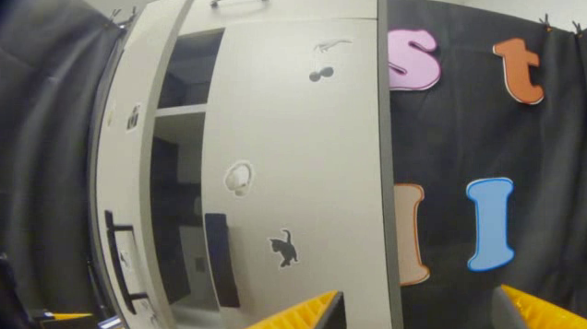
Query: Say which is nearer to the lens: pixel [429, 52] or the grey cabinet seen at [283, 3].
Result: grey cabinet seen at [283, 3]
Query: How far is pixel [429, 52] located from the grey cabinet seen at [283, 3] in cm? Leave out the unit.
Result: 50.4
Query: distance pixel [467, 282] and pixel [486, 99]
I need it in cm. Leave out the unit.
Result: 64.3
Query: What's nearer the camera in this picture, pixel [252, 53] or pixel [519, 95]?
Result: pixel [252, 53]
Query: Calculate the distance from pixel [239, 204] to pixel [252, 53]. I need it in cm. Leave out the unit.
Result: 26.3
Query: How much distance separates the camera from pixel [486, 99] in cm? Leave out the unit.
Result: 69.6
